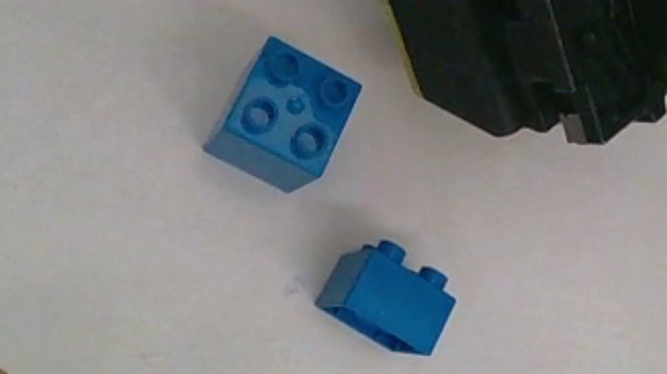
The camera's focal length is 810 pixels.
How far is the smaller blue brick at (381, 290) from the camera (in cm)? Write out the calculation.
Actual size ≈ 3.9 cm
Edges: (336, 264), (443, 326)
Size in pixels = √((443 - 336)² + (326 - 264)²) = 124 px
Distance from the camera = focal length × actual size / size in pixels = 810 × 3.9 / 124 = 25.5 cm
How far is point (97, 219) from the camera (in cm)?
24.1
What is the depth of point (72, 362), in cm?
23.0
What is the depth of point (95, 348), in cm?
23.3
